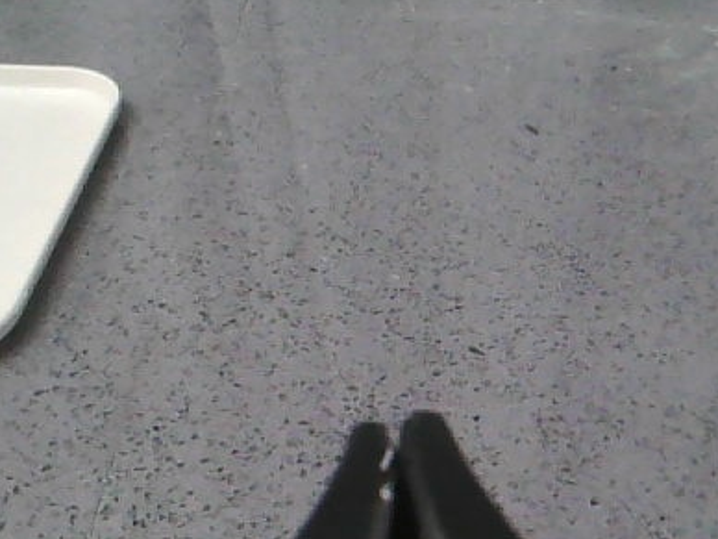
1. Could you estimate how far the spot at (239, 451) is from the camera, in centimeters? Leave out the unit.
30.3
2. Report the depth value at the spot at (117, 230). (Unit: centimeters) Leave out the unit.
39.6
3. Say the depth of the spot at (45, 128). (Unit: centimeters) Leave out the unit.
45.6
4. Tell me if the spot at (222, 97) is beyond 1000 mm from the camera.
no
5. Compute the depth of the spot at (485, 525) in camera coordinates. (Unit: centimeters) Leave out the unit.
8.6
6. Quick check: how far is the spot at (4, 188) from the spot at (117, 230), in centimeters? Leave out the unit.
6.1
